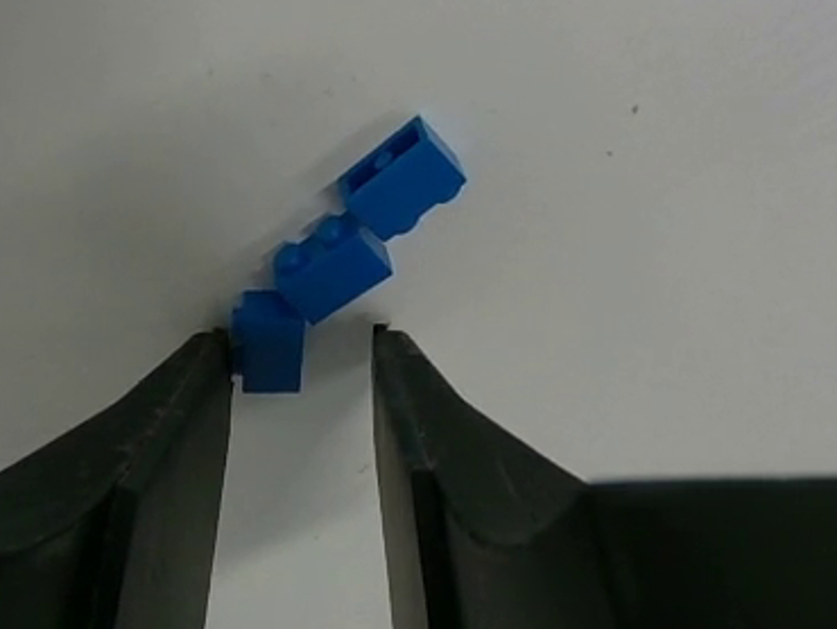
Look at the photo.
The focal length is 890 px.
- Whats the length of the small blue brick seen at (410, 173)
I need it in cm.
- 1.7 centimeters end to end.
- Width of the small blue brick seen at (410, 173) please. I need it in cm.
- Something like 1.1 centimeters.
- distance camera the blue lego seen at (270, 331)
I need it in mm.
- Depth: 142 millimeters.
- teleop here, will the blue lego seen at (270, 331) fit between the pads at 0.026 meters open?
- yes
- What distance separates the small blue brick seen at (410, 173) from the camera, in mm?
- Its depth is about 128 millimeters.
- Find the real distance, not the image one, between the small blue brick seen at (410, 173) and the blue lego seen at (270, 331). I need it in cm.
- Close to 3.5 centimeters.
